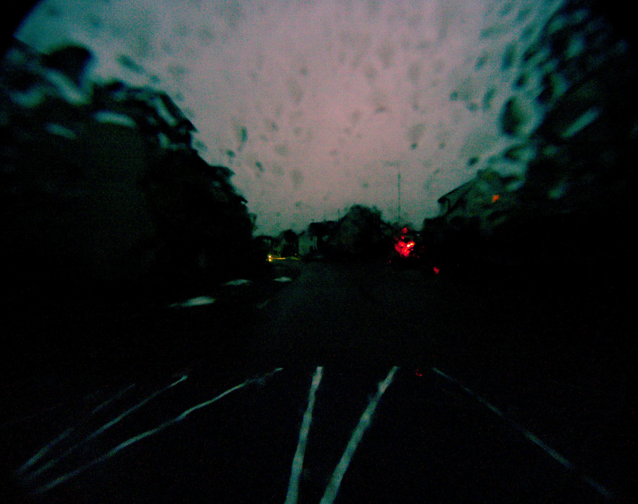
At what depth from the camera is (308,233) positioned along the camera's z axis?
54398 mm

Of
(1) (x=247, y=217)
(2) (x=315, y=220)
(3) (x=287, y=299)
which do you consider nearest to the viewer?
(3) (x=287, y=299)

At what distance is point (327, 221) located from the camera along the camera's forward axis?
185 feet

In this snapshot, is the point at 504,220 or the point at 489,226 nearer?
the point at 504,220

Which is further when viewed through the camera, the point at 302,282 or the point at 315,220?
the point at 315,220

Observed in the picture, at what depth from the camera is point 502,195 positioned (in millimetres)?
22837

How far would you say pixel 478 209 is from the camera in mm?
23476

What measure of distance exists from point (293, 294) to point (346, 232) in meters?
29.2

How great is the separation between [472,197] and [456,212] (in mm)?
1945

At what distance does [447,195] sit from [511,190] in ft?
19.0

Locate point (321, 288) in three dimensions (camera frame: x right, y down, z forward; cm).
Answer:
(6, 157, 1051)

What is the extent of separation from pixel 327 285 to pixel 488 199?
21975 mm

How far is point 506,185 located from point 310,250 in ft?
127

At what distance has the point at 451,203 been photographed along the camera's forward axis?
26.3 meters

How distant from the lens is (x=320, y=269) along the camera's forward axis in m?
20.8

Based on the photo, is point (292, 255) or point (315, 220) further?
point (292, 255)

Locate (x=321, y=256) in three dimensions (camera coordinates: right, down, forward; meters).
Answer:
(0.21, 0.31, 35.47)

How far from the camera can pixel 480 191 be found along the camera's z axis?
23.3 m

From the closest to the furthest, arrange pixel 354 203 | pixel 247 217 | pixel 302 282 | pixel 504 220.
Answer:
pixel 302 282 < pixel 504 220 < pixel 247 217 < pixel 354 203

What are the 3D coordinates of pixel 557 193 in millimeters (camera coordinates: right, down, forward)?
(8764, -2248, 8272)

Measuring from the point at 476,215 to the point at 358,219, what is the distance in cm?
1687

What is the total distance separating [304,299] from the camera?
827 centimetres

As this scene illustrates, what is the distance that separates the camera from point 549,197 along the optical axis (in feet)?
28.1
